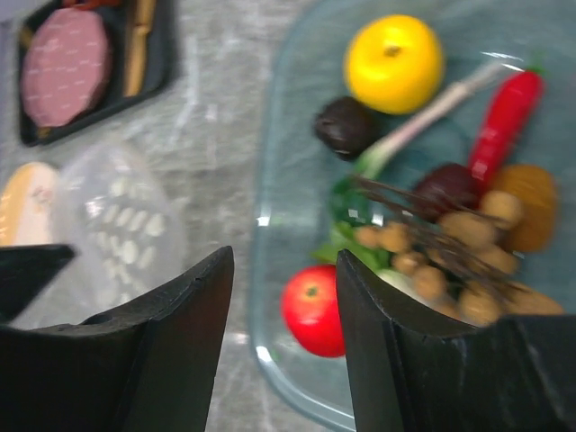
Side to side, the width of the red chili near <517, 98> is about 3 centimetres.
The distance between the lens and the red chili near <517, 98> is 28 centimetres.
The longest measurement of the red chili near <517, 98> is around 9 centimetres.
